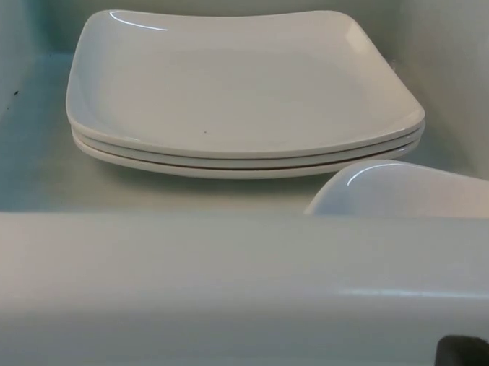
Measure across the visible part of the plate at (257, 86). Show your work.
Physical size ≈ 23.9 cm
Edge pixels: (69, 84), (404, 85)
Apparent size = √((404 - 69)² + (85 - 84)²) = 335 px
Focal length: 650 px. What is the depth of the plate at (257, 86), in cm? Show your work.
Distance = focal length × physical size / apparent size = 650 × 23.9 / 335 = 46.4 cm
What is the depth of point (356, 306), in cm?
12.8
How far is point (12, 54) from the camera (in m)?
0.52
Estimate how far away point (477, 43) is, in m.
0.46
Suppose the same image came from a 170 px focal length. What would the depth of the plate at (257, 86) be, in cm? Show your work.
Distance = focal length × physical size / apparent size = 170 × 23.9 / 335 = 12.1 cm
